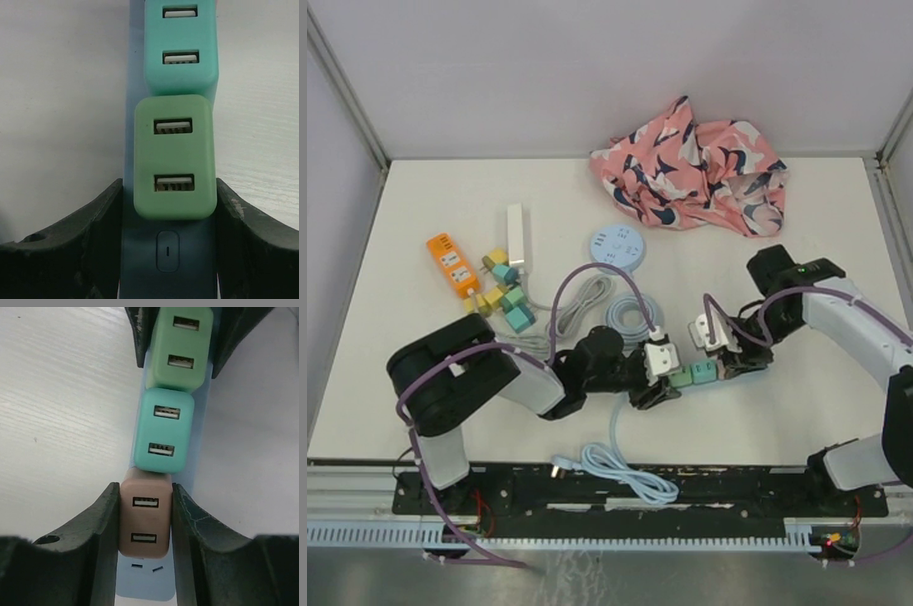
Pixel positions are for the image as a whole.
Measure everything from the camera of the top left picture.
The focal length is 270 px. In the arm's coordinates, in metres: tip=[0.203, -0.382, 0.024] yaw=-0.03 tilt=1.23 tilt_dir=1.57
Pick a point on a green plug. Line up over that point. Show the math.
Green plug: pixel (175, 156)
Where the gripper would land: (169, 183)
Gap right in the picture ≈ 0.008 m
Gap up in the picture ≈ -0.006 m, after correcting for the viewing angle (in raw pixels, the point is above the landing spot)
Picture right, in the arm's axes = (cos(yaw), sin(yaw)) = (cos(-0.03), sin(-0.03)) = (1.000, -0.030)
Picture up, in the arm's axes = (-sin(yaw), cos(yaw)) = (0.030, 1.000)
Move = gap right * picture right + gap up * picture up = 0.008 * (1.000, -0.030) + (-0.006) * (0.030, 1.000) = (0.008, -0.006) m
New position = tip + move = (0.203, -0.382) + (0.008, -0.006) = (0.211, -0.388) m
Distance to move = sqrt(0.008^2 + (-0.006)^2) = 0.010 m
Already lined up (within 0.02 m)? 0.010 < 0.02, so yes
